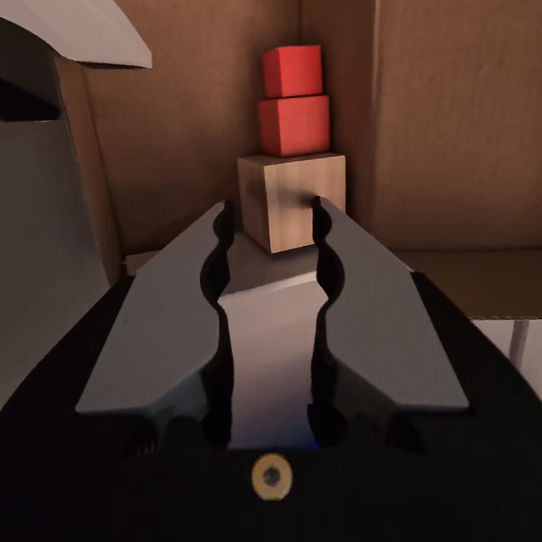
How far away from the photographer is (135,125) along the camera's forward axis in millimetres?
147

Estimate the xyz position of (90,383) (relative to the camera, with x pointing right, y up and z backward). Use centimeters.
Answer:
(-3.4, -2.1, -7.1)

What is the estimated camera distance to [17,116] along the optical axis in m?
0.119

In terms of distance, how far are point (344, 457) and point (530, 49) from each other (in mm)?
150

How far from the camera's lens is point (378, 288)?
0.090 metres

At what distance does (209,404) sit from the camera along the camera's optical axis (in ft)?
0.254

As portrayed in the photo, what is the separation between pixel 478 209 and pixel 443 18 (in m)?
0.075

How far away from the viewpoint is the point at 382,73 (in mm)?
124

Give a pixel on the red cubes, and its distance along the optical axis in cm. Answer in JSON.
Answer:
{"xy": [291, 72], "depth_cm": 14.2}

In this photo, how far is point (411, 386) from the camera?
69mm

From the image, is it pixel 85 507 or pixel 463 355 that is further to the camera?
pixel 463 355

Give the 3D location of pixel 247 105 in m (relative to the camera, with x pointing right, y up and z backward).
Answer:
(-0.011, 0.081, -0.161)

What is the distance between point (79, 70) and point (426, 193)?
0.475 feet

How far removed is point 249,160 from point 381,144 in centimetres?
5.7

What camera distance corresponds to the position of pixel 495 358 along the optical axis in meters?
0.073

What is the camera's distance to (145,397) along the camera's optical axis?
0.224 feet

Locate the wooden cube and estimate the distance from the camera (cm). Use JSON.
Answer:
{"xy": [289, 223], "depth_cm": 15.1}
